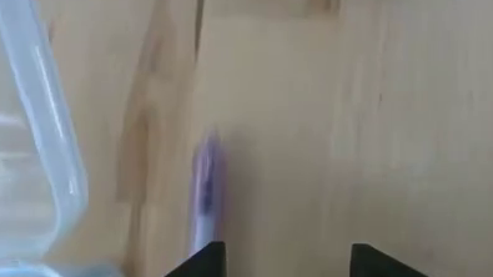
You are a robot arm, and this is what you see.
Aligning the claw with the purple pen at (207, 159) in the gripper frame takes 1.0 inches left and 0.8 inches up.
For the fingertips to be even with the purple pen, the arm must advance 1.1 inches.
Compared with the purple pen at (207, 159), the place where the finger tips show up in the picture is lower.
